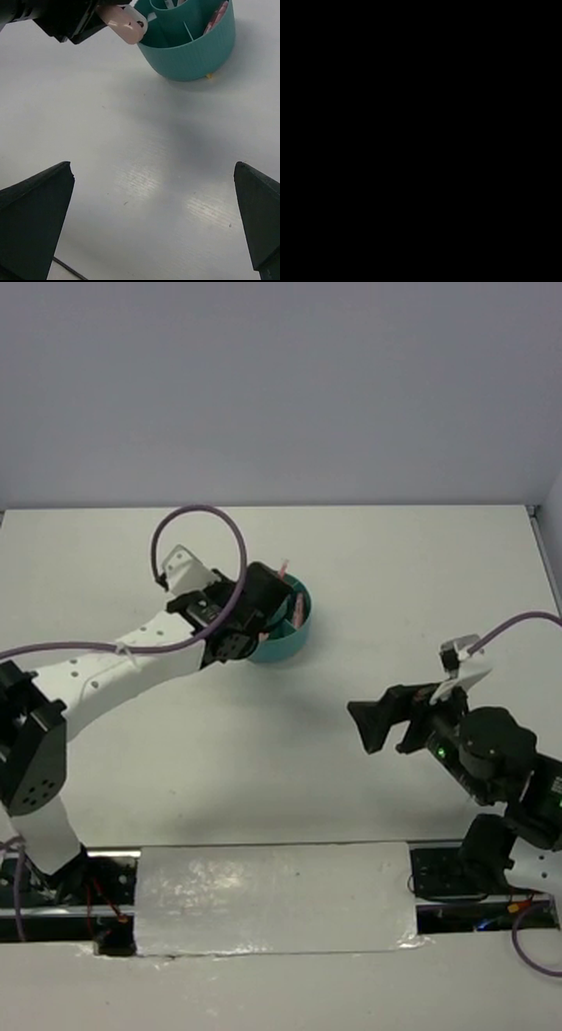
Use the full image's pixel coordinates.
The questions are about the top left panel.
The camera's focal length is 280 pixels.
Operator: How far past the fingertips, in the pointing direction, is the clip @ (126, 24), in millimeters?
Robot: Looks like 220 millimeters.
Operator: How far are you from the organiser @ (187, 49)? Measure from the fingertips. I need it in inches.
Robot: I estimate 10 inches.
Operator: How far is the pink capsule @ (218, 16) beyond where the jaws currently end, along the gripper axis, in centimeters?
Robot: That'd be 29 centimeters.
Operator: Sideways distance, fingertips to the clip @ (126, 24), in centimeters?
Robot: 4 centimeters to the left, more or less.
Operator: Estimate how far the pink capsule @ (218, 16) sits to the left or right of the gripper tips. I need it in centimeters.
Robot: 8 centimeters to the right, approximately.
